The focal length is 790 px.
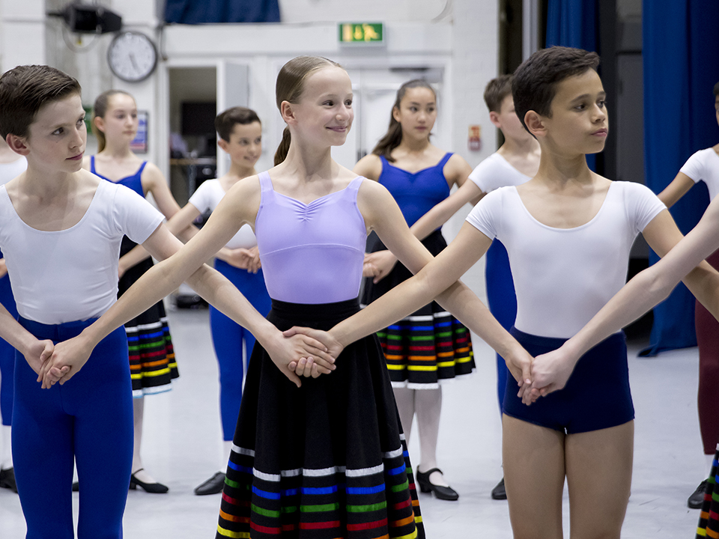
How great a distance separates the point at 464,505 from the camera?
3.06m

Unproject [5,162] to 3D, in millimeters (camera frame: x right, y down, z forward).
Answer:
(-1532, -466, 3369)

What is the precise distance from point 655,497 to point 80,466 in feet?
7.50

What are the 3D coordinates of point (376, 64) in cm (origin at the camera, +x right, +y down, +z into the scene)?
(17, -207, 802)

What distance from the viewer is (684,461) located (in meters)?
3.59

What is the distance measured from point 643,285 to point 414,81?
1989 mm

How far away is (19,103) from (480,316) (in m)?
1.10

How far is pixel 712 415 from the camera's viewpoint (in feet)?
10.2

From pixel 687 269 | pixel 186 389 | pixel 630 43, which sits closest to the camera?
pixel 687 269

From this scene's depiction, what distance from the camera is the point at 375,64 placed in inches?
315

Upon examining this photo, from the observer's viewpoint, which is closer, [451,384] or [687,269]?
[687,269]

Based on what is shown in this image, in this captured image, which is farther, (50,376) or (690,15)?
(690,15)

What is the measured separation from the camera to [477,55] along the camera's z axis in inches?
301

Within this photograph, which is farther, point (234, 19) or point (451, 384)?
point (234, 19)

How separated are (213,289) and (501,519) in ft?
5.66

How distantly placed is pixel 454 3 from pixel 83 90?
12.2 feet

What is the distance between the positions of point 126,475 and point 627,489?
3.59ft

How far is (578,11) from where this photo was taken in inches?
237

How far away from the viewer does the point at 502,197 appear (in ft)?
5.62

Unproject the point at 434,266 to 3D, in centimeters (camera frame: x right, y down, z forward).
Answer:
(16, -1, 167)

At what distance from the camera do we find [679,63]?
572 centimetres

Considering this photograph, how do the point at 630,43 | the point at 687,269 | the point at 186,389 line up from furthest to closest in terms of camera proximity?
the point at 630,43, the point at 186,389, the point at 687,269

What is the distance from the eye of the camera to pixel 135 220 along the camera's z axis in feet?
5.82
